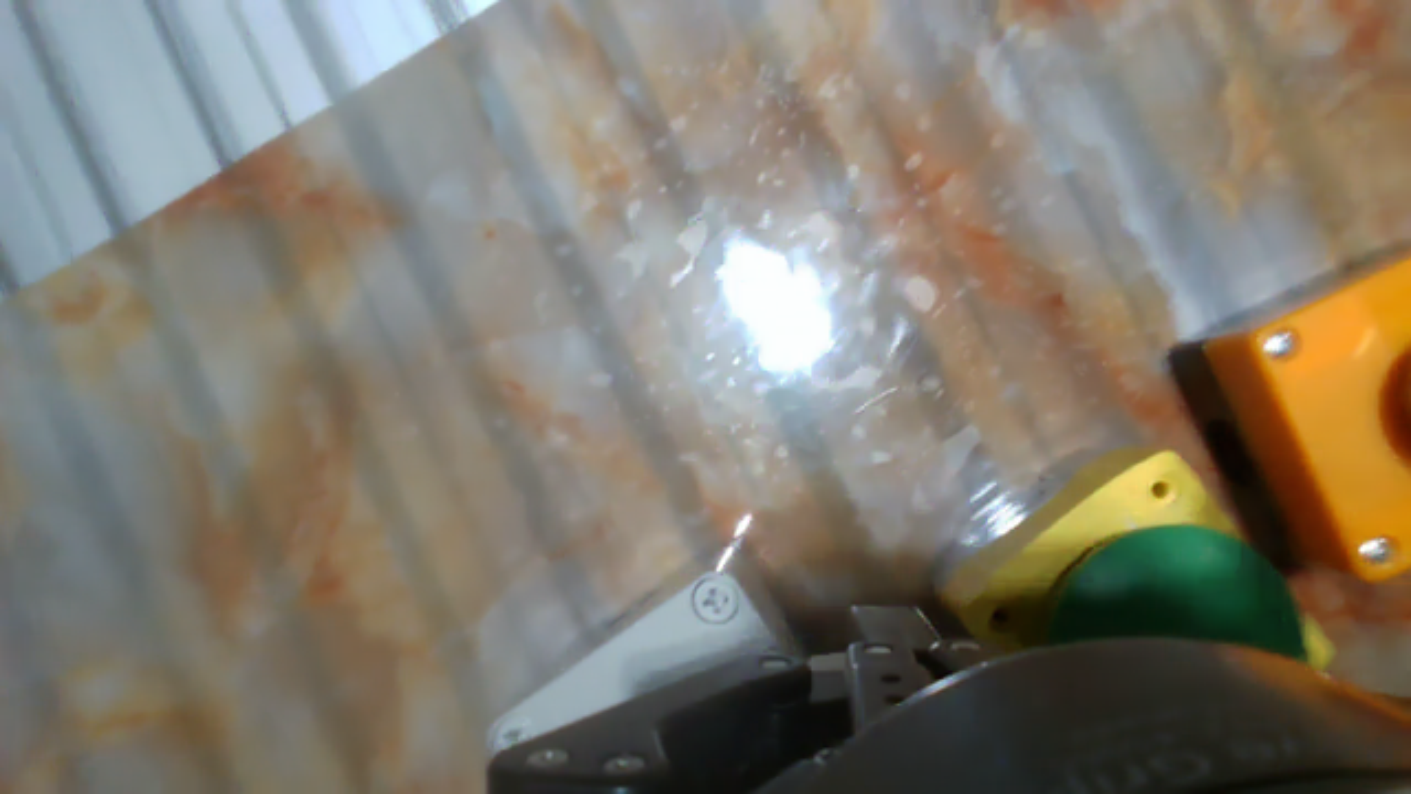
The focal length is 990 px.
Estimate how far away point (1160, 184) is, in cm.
32.4
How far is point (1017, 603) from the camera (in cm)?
26.0
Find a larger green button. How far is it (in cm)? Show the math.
Location: (1173, 583)
Edge pixels: (1062, 580), (1291, 595)
Span in the image = √((1291 − 1062)² + (595 − 580)²) = 229 px
Actual span ≈ 5.3 cm
Depth = focal length × actual span ÷ span in the image = 990 × 5.3 ÷ 229 = 22.9 cm
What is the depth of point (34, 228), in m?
0.35
